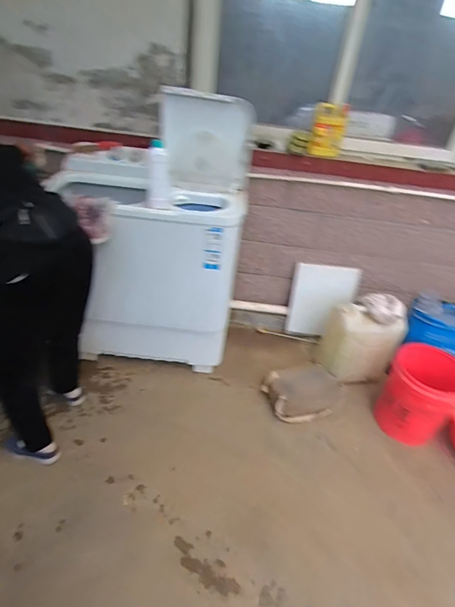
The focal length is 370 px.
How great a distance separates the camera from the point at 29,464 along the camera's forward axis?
4.868 feet

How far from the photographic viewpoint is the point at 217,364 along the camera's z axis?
6.417 feet

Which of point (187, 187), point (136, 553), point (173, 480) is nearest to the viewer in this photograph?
point (136, 553)

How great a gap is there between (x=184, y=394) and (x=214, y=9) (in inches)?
70.95

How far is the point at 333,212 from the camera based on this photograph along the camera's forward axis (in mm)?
2025

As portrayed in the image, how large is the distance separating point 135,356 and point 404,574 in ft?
4.727

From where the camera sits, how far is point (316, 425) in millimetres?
1745

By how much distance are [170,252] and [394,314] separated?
108.7cm

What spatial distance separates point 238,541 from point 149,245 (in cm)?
119.8

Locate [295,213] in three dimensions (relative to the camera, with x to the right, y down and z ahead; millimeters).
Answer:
(367, -489, 2017)

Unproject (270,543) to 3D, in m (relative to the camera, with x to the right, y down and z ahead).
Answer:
(0.153, 0.855, 1.329)

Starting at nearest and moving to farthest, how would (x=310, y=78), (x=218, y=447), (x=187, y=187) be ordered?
(x=218, y=447) → (x=187, y=187) → (x=310, y=78)

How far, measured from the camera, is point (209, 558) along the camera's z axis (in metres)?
1.258

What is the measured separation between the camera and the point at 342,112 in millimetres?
1797

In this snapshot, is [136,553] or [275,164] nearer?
[136,553]

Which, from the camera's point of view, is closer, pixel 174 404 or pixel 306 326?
pixel 174 404

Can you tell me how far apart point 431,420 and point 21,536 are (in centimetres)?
165.2

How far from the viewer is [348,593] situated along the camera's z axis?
1249mm

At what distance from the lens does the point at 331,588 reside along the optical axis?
49.22 inches

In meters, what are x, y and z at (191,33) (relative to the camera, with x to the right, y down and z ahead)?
(-0.162, -1.202, 1.660)

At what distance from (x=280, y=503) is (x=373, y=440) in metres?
0.560

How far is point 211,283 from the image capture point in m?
1.778
